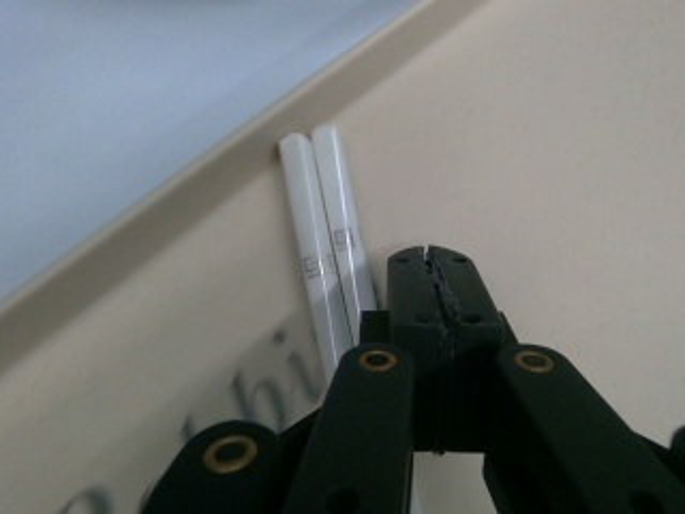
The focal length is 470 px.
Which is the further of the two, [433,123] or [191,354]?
[433,123]

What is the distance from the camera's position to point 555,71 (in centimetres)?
14.3

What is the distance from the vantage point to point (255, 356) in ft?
0.36

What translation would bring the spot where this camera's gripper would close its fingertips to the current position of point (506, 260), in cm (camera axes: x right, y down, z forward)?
(2.4, -0.7, 1.0)

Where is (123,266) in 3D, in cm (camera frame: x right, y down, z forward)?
(-5.0, 0.2, 11.3)

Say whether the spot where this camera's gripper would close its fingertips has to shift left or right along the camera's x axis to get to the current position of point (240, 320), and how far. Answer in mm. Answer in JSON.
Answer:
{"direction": "left", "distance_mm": 44}

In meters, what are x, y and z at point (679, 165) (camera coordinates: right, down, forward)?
(0.105, -0.028, 0.134)

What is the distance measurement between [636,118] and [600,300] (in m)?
0.06

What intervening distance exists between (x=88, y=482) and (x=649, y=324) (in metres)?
0.14

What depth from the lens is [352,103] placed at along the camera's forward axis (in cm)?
13.3

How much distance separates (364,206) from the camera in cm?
12.5

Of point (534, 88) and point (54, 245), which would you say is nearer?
point (54, 245)

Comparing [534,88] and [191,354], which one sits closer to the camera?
[191,354]

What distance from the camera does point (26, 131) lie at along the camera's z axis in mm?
129

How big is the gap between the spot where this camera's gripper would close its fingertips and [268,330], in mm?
39

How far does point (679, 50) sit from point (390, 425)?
171 mm

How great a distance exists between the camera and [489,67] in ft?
0.46

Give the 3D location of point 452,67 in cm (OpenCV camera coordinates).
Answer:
(3.4, -5.8, 14.0)

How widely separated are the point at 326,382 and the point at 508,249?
59 millimetres

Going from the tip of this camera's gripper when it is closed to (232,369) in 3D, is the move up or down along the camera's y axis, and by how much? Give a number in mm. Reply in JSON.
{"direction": "down", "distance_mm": 18}

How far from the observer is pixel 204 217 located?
4.71 inches

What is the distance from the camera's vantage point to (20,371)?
0.352 feet

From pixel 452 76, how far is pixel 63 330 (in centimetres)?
12.4

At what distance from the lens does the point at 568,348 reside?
0.377 feet
